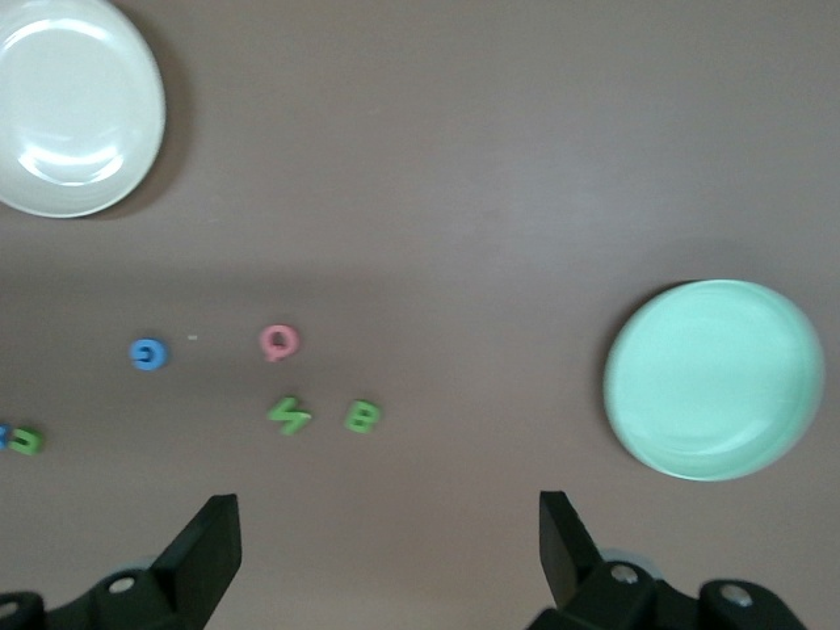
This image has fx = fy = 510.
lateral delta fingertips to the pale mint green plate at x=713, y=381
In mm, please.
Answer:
301 millimeters to the right
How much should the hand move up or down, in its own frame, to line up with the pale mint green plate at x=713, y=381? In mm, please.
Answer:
42 millimeters down
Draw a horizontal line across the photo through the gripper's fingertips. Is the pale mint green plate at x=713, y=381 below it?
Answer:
no
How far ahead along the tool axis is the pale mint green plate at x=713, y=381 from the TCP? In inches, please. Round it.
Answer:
13 inches
